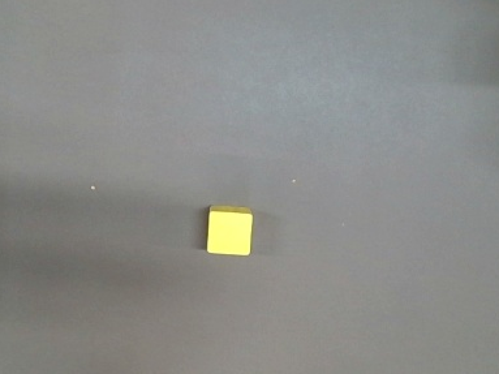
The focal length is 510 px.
Determine whether the small bright yellow cube is wider than 7 centimetres.
no
Tell me how far into the scene the small bright yellow cube sits, measured from the camera.
approximately 57.4 centimetres
